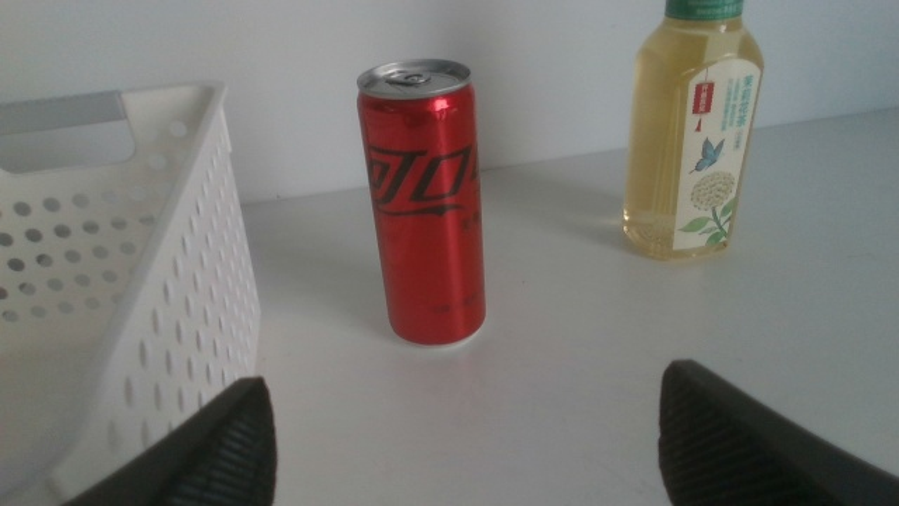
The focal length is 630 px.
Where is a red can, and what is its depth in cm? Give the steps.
Position in the image: (424, 200)
Edge pixels: (373, 209), (480, 195)
Apparent size = √((480 - 373)² + (209 - 195)²) = 108 px
Real size ≈ 5.3 cm
Depth = focal length · real size / apparent size = 630 · 5.3 / 108 = 30.9 cm
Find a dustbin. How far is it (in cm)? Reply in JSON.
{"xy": [134, 283], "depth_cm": 17.1}
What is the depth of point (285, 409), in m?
0.32
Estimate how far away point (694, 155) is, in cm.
37.0
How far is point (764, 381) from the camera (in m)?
0.32
